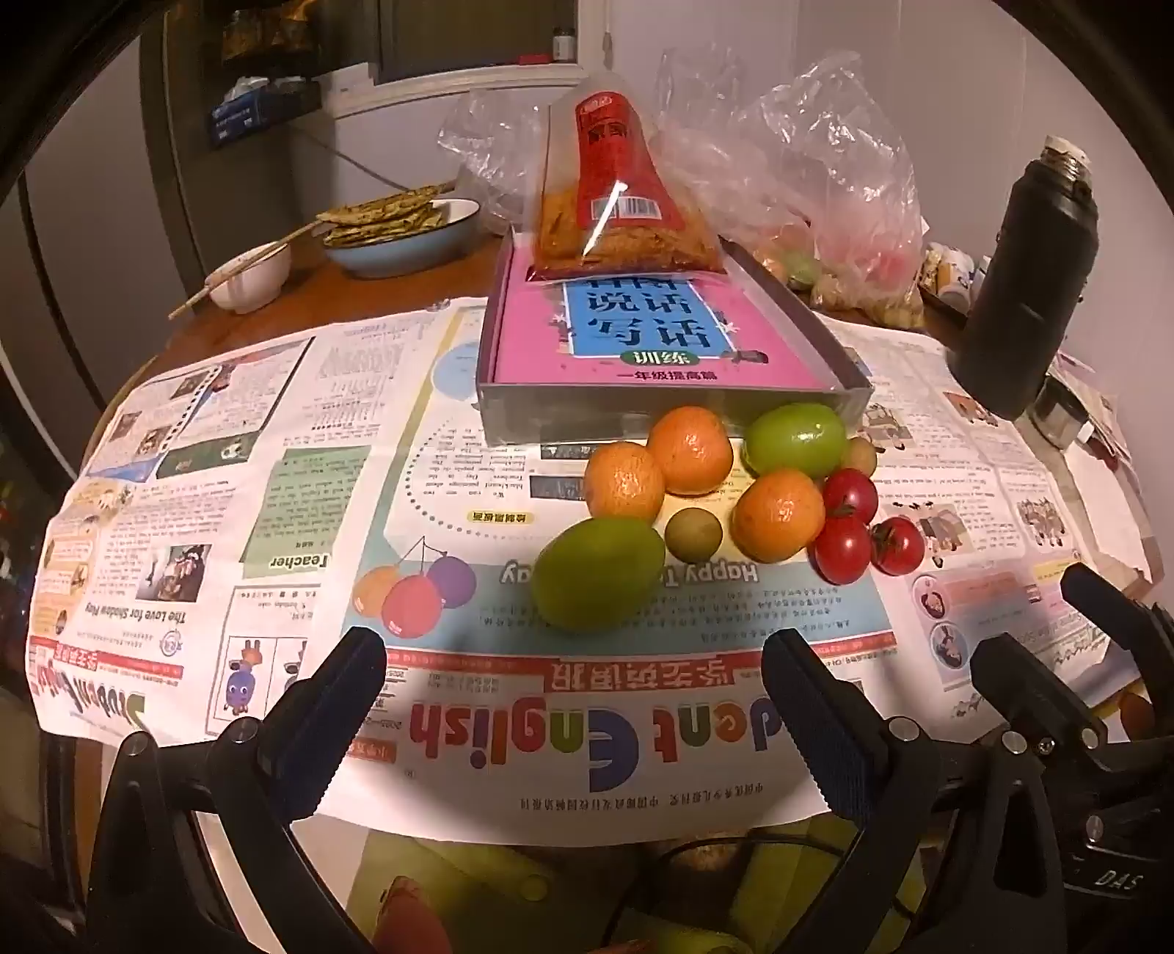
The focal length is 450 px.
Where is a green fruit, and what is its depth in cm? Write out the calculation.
Location: (601, 568)
Endpoints: (532, 574), (660, 574)
Span in pixels = 660 - 532 = 128 px
Physical span: about 4.6 cm
Distance = focal length * physical span / span in pixels = 450 * 4.6 / 128 = 16.2 cm
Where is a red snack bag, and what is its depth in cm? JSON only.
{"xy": [609, 213], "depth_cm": 32.9}
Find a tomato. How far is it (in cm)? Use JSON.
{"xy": [899, 548], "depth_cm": 17.6}
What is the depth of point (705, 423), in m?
0.199
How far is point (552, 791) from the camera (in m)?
0.133
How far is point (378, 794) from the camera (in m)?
0.127
